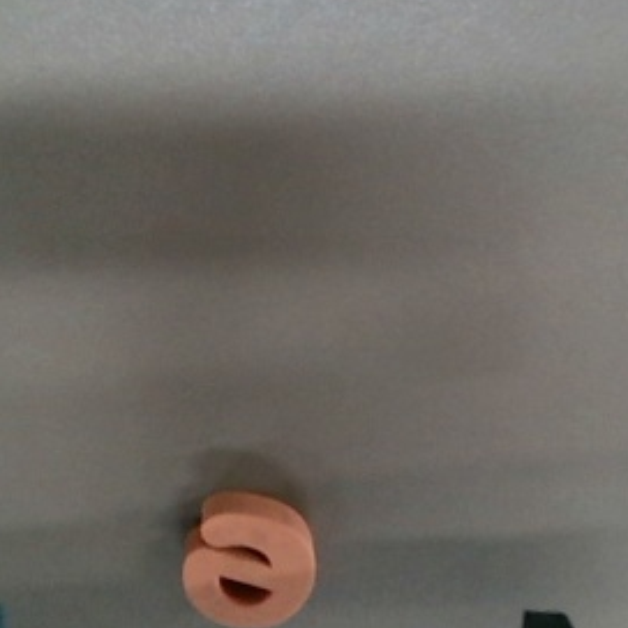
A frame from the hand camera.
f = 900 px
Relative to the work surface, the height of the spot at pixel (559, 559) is zero inches.
